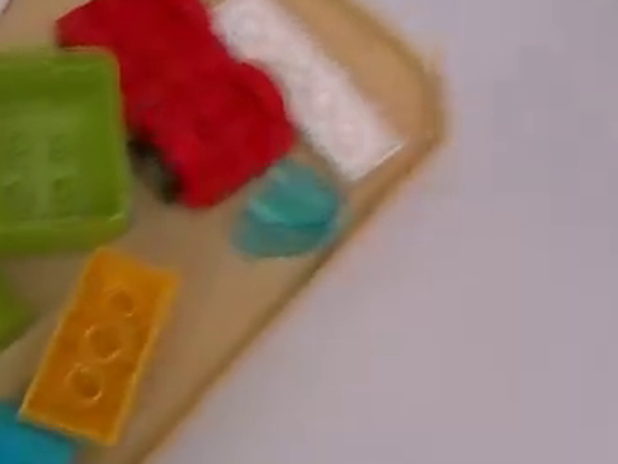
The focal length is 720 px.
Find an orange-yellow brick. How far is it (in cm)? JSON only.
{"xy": [98, 347], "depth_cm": 24.8}
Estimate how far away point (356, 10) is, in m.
0.32
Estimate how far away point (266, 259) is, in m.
0.29
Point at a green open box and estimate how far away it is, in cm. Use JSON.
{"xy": [26, 149], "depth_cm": 25.2}
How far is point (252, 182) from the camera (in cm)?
28.7
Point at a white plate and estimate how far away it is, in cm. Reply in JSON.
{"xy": [309, 79], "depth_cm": 30.2}
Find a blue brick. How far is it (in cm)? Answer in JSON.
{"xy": [13, 457], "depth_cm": 22.8}
